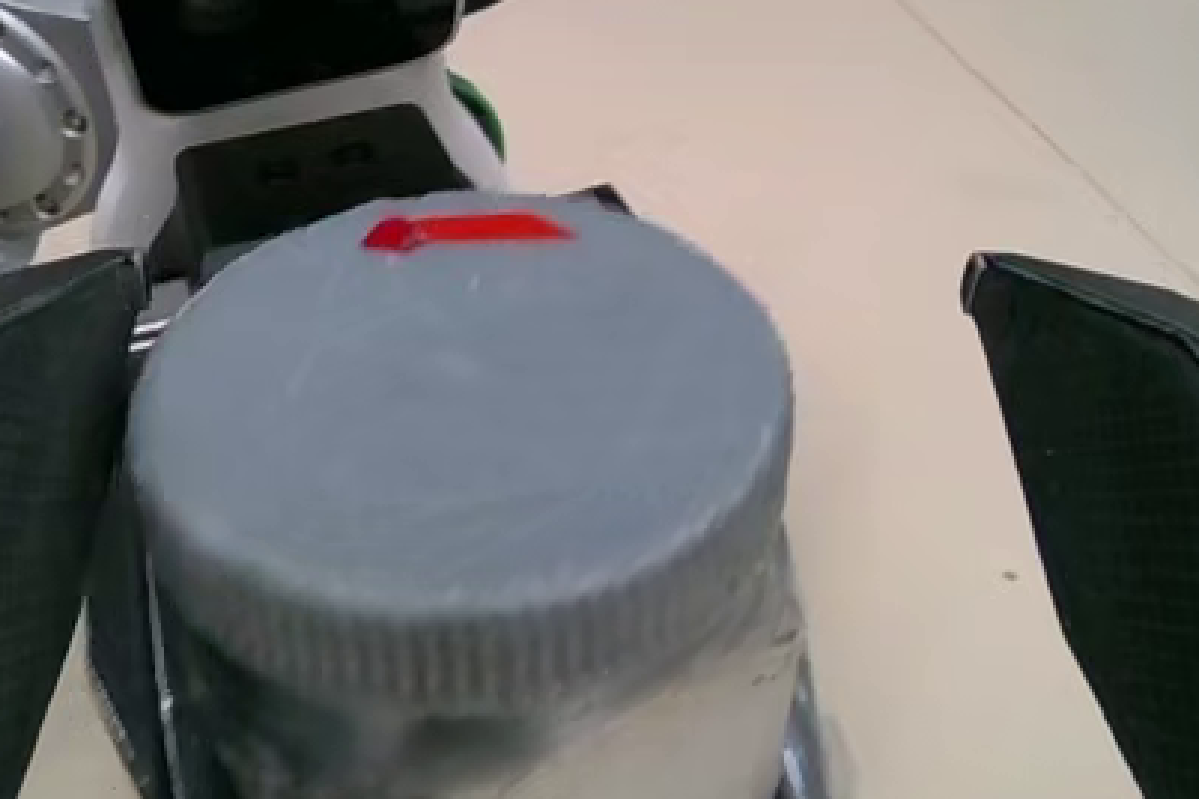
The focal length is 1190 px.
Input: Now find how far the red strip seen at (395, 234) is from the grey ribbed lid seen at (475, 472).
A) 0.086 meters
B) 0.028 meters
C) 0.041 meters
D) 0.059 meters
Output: B)
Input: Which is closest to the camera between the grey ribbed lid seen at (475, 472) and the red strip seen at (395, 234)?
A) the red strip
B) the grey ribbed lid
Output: B)
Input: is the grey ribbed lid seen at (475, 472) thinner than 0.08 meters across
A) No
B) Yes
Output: B)
